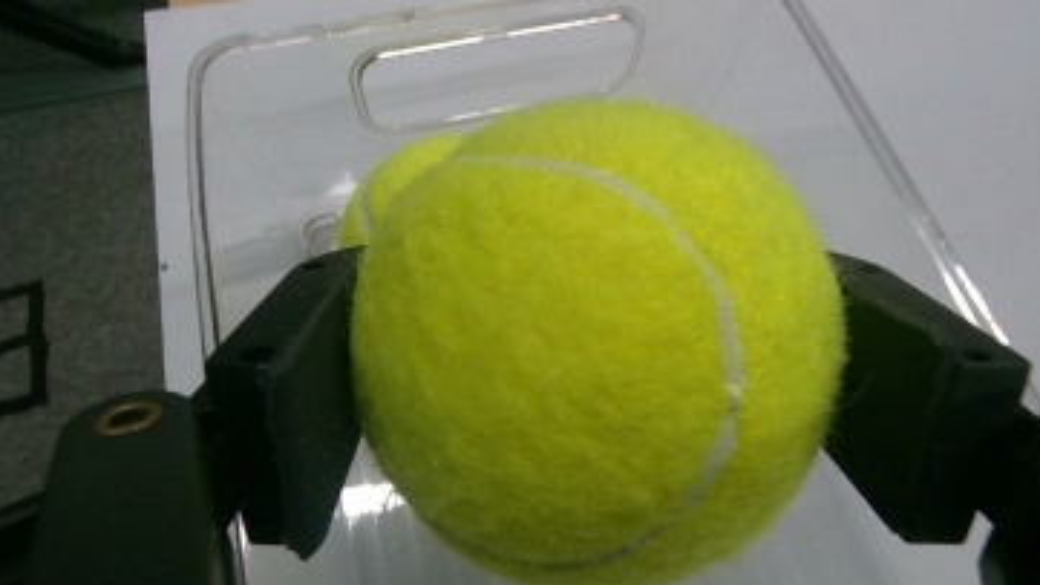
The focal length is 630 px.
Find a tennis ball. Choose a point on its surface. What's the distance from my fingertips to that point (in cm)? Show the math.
Where the fingertips would meet: pixel (569, 318), depth ≈ 10.8 cm
Tennis ball: pixel (597, 315), depth ≈ 7.2 cm
Ahead = object depth - fingertip depth = 7.2 - 10.8 = -3.6 cm
Right of the fingertips ≈ 0.2 cm
Down from the fingertips ≈ 0.1 cm
Total distance = √(ahead² + right² + down²) = √((-3.6)² + 0.2² + 0.1²) = 3.6 cm
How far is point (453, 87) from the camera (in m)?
0.25
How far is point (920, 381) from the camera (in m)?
0.08
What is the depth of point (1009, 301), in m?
0.22
